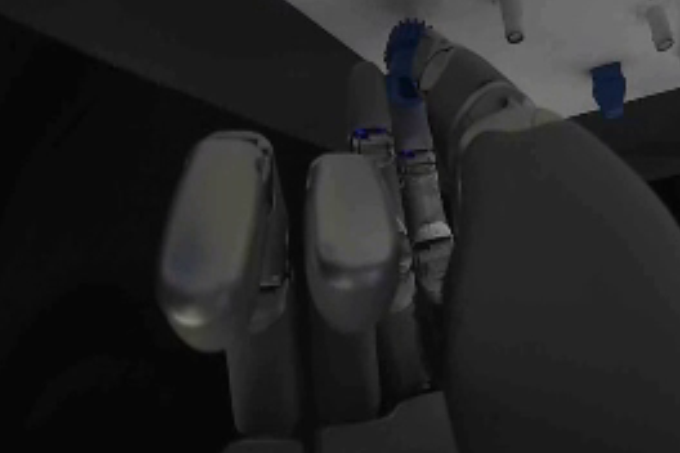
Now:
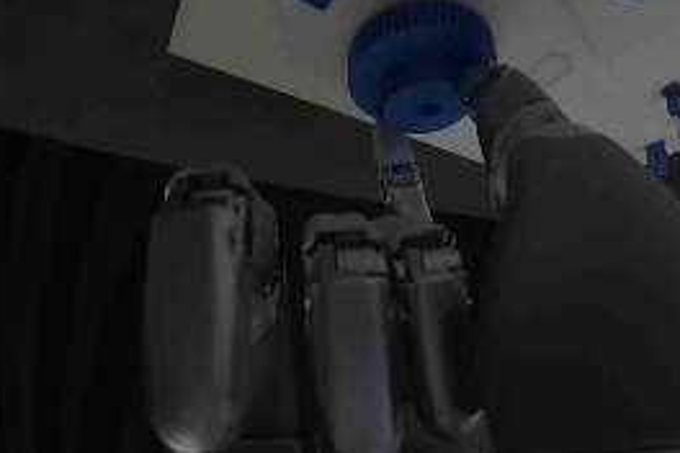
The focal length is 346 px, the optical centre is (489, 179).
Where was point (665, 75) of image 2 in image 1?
out of view
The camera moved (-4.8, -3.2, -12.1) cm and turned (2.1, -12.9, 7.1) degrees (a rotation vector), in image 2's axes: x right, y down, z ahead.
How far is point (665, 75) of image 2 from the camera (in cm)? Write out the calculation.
Match in image 1: out of view, so can't triangulate
Depth ≈ 19.0 cm
